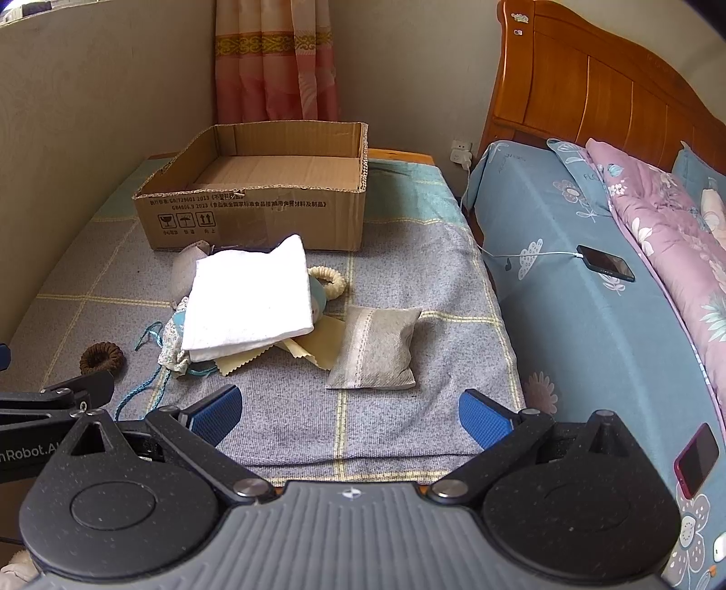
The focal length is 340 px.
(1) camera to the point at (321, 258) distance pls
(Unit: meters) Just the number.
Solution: 0.351
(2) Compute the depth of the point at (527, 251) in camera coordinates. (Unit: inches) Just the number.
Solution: 30.4
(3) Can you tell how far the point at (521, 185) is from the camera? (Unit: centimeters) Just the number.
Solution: 81.9
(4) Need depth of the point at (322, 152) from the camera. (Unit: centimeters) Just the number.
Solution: 49.6
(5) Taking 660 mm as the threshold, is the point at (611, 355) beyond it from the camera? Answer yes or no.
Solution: no
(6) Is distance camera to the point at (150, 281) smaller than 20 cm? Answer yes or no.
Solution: no
